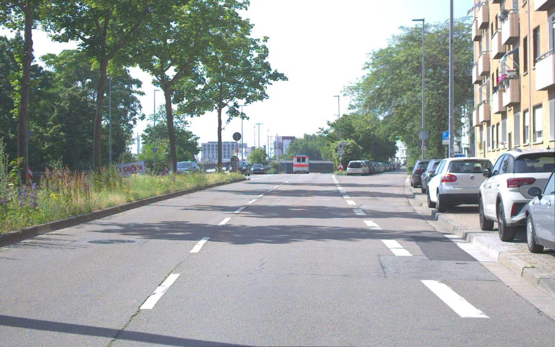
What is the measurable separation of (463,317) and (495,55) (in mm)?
48132

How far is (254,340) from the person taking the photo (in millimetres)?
8347

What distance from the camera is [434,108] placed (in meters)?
76.8

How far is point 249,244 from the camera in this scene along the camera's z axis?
17.5 meters

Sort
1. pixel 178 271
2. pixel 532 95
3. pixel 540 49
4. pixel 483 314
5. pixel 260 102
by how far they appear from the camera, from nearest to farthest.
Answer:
1. pixel 483 314
2. pixel 178 271
3. pixel 540 49
4. pixel 532 95
5. pixel 260 102

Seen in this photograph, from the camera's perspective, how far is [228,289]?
11592mm

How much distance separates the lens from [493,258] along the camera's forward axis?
50.3 feet

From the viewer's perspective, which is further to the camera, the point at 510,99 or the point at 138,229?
the point at 510,99

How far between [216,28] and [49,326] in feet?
129

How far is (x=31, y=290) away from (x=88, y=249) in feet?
15.8

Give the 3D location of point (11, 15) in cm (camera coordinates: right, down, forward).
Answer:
(-667, -389, 2506)

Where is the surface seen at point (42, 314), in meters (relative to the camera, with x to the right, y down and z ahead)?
(-2.26, 1.39, 9.60)

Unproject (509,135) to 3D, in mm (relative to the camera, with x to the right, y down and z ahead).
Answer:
(11767, -1732, 49863)

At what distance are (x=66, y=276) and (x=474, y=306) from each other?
525cm

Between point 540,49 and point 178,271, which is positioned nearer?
point 178,271

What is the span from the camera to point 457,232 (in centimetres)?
2088

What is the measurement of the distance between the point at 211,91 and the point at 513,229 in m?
46.0

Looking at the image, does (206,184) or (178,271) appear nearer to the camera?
(178,271)

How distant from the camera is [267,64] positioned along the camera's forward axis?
6454cm

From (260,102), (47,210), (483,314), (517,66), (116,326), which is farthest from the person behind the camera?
(260,102)

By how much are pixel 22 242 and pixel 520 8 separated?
3158 centimetres

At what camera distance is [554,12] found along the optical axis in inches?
1369

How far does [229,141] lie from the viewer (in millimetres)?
63317
